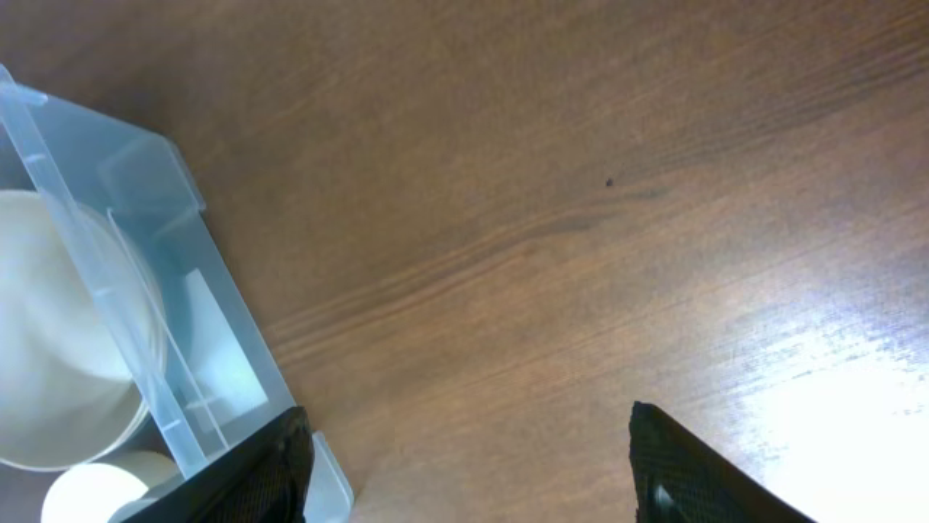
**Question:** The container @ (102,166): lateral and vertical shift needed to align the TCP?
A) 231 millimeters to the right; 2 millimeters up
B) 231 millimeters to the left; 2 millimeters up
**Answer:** B) 231 millimeters to the left; 2 millimeters up

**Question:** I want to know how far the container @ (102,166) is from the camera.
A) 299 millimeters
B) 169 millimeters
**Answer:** A) 299 millimeters

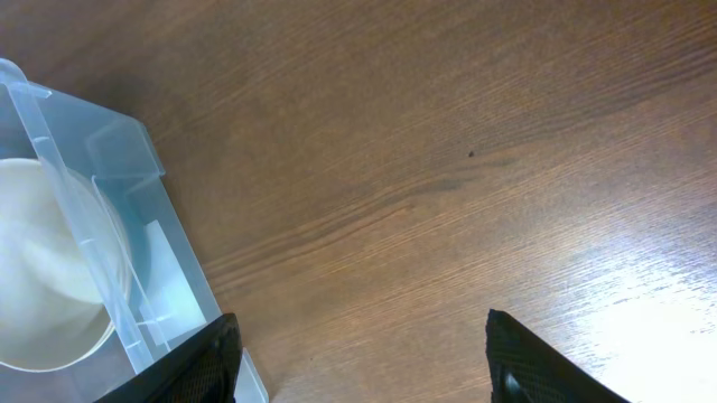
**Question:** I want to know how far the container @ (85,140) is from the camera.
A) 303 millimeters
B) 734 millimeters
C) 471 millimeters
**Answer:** A) 303 millimeters

